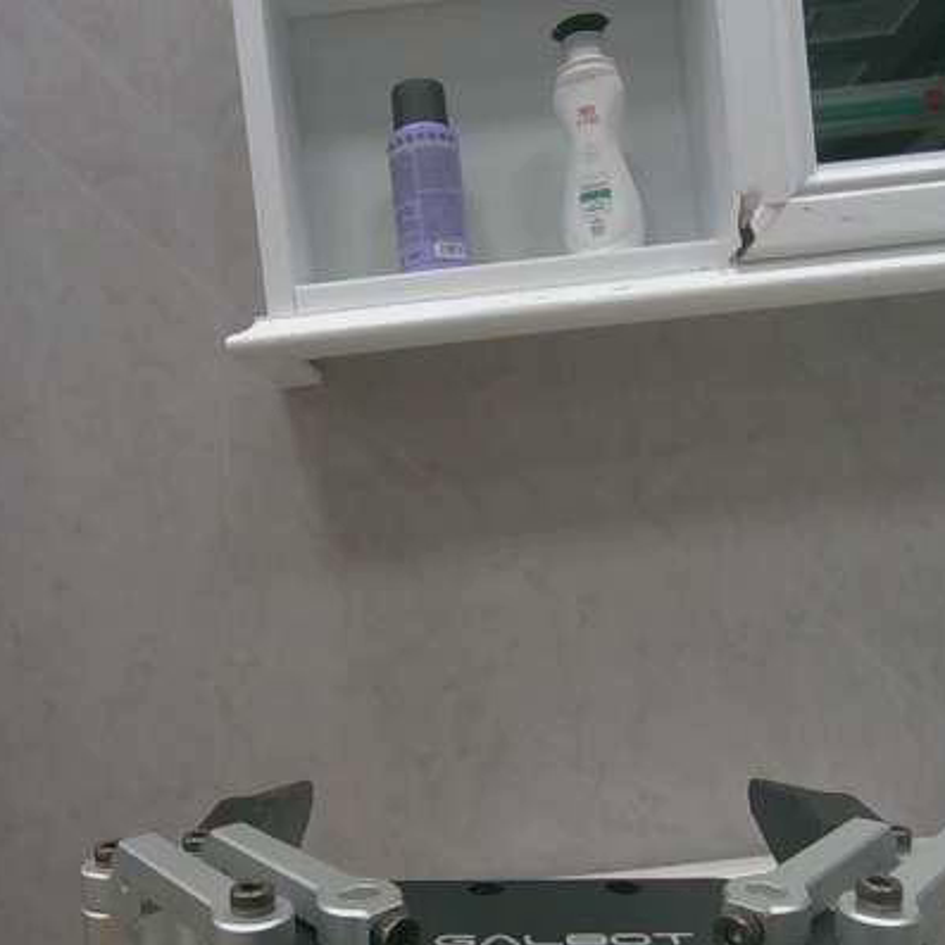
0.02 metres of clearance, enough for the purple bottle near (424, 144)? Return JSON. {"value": false}
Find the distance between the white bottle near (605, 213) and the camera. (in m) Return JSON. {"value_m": 0.562}
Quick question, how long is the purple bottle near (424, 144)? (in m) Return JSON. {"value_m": 0.117}
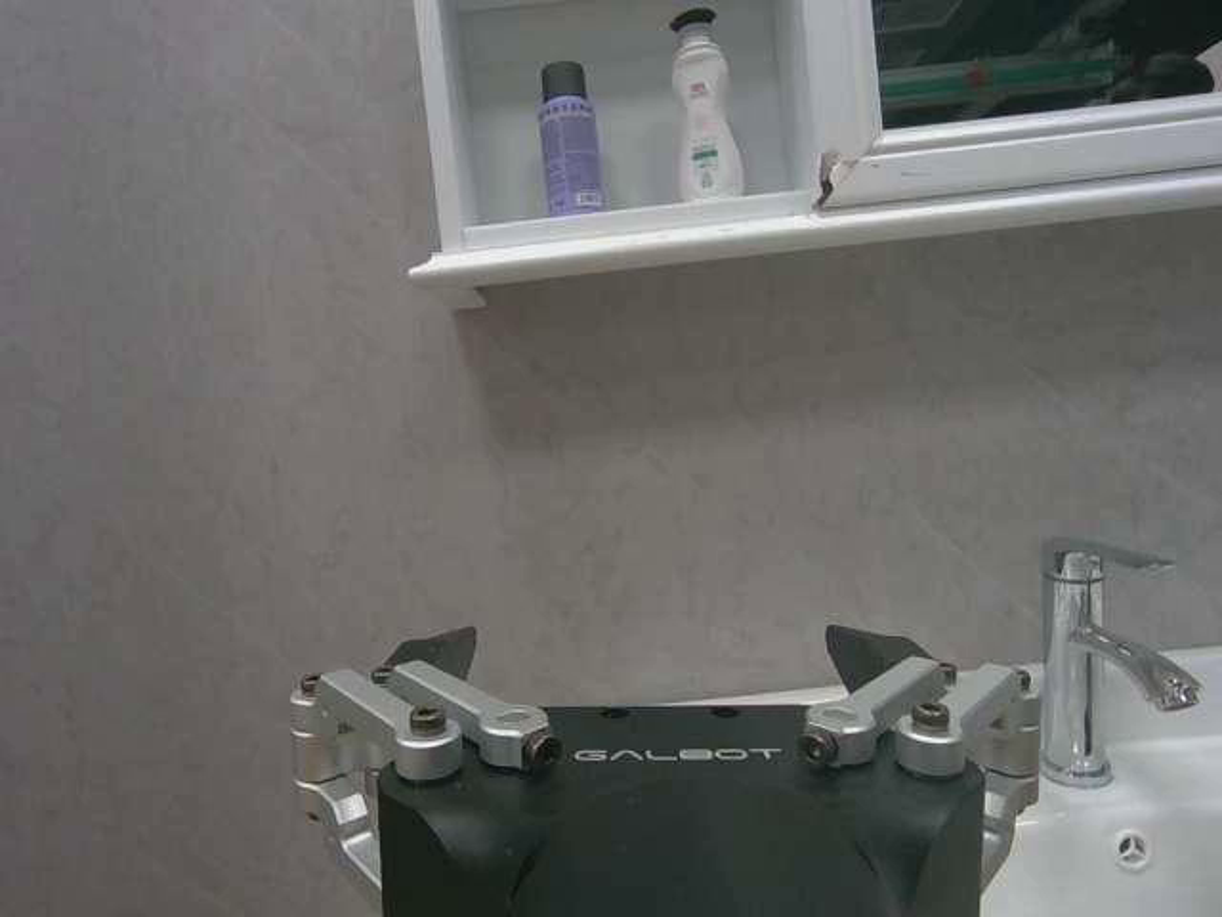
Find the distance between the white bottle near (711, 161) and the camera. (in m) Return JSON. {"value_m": 0.561}
